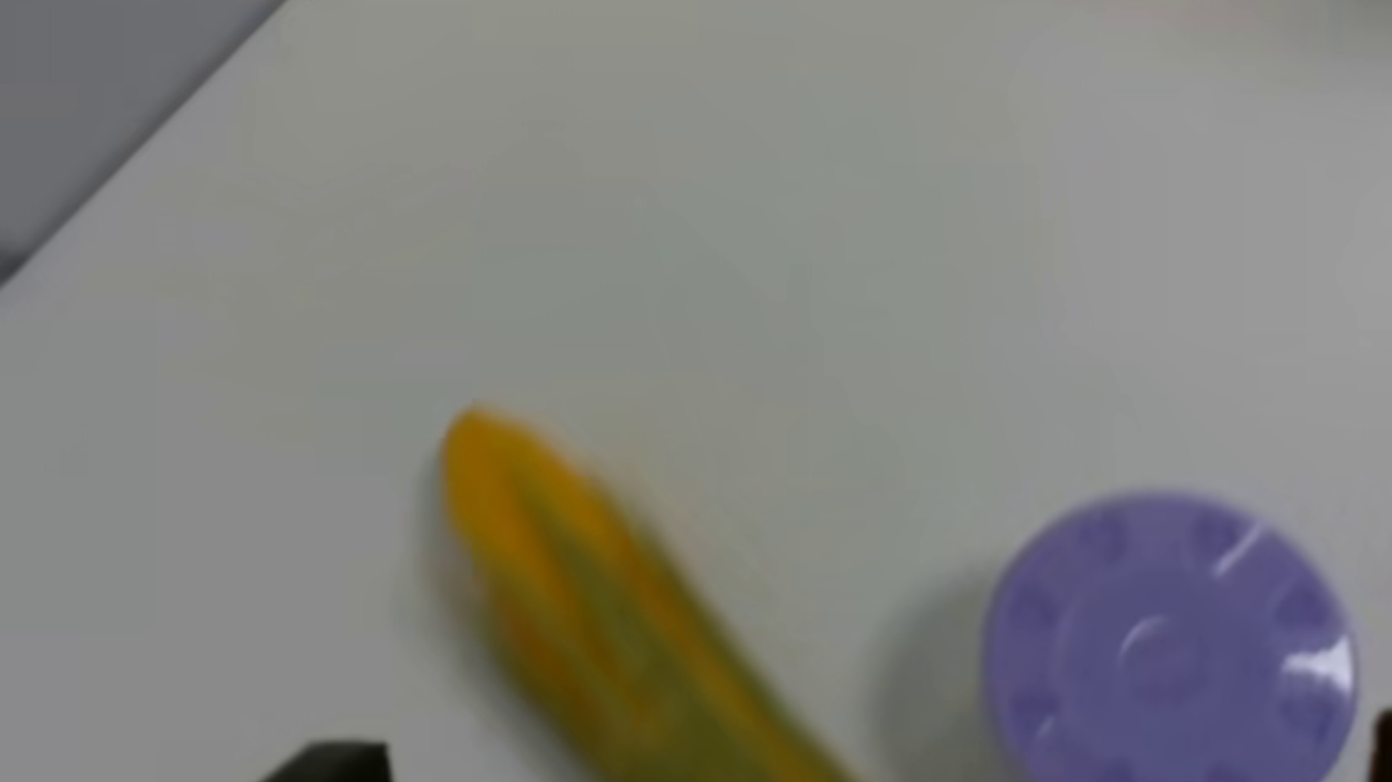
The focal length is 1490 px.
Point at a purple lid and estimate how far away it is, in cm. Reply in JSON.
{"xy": [1166, 647], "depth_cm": 28.4}
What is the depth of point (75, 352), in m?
0.435
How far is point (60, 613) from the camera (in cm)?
41.2
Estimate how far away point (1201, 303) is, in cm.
37.2
